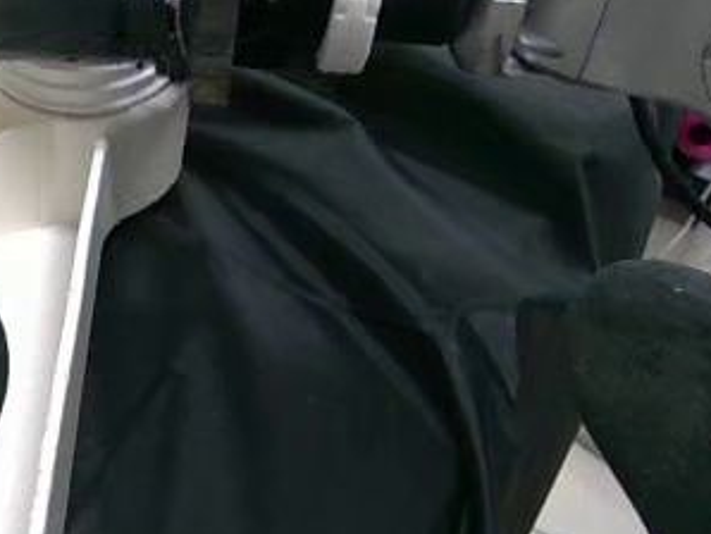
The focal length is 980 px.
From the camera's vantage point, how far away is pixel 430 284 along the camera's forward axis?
25.7 cm

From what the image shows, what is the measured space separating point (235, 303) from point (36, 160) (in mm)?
59

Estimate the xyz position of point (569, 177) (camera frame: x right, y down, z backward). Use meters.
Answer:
(0.061, -0.026, -0.297)

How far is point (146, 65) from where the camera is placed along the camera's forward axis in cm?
21.2

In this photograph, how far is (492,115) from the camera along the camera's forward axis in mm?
303

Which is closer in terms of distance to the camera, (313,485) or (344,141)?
(313,485)

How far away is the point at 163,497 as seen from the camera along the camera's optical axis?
7.83 inches

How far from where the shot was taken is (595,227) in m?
0.294

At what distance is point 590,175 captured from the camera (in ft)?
0.983

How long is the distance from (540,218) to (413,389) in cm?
8.1

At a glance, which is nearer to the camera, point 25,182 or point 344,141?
point 25,182

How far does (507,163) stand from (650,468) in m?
0.211

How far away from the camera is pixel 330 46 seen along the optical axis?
21.6cm

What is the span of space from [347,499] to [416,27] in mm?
107

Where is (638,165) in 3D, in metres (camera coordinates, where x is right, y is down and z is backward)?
(0.085, -0.031, -0.314)

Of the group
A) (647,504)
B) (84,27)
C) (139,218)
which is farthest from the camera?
(139,218)

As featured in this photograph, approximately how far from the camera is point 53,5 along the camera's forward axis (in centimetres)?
18.5

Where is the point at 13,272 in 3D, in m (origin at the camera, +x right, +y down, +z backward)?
(-0.078, 0.001, -0.215)

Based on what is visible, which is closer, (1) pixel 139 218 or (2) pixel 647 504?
(2) pixel 647 504

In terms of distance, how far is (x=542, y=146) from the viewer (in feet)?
0.986

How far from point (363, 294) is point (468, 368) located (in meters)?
0.031

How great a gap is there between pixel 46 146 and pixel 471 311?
0.113 meters

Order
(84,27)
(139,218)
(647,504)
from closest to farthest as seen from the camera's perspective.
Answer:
1. (647,504)
2. (84,27)
3. (139,218)
